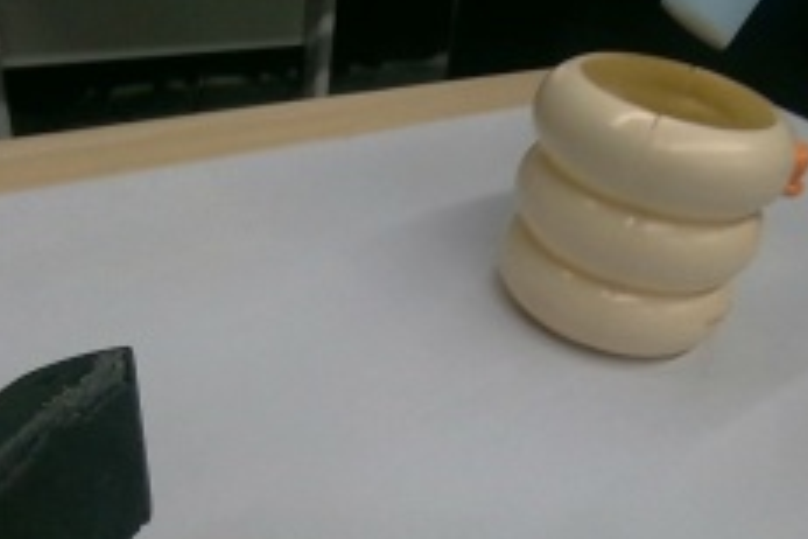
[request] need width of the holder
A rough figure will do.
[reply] 4 inches
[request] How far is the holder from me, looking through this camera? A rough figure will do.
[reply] 11 inches
